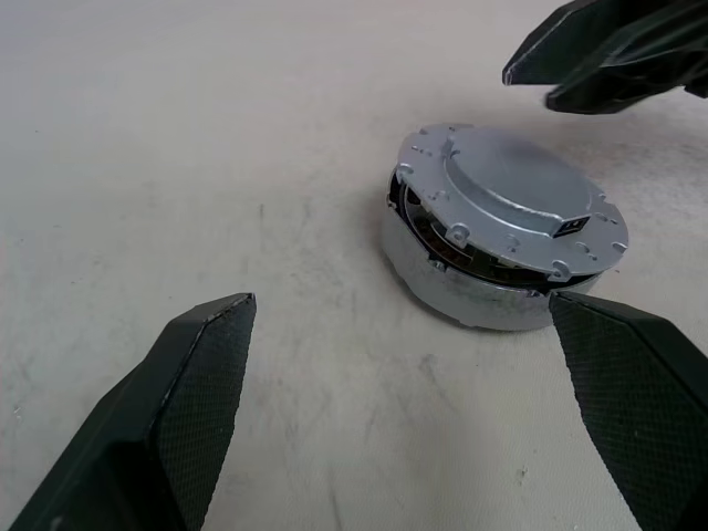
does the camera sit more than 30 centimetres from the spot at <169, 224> no
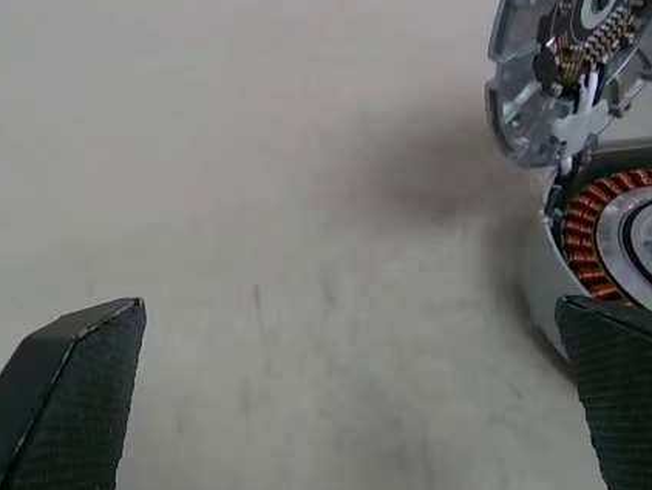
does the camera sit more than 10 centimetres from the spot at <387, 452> yes
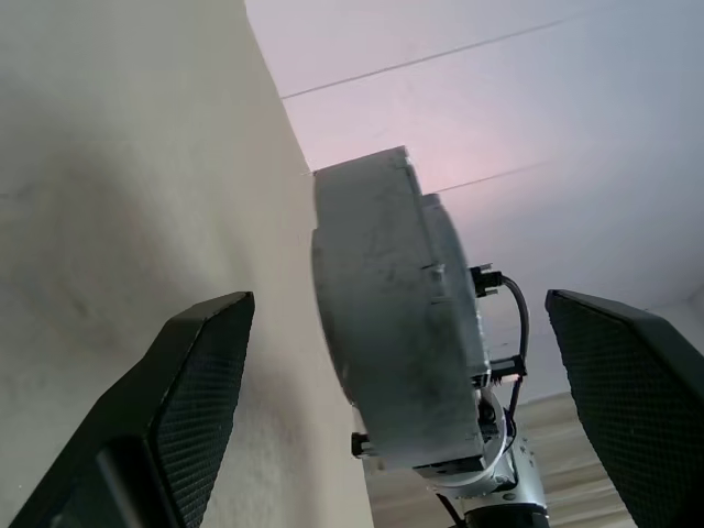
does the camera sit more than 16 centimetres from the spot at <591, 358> no
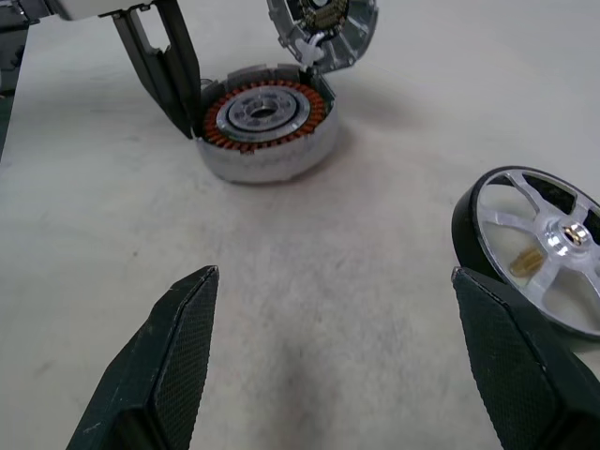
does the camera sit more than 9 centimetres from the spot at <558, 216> yes
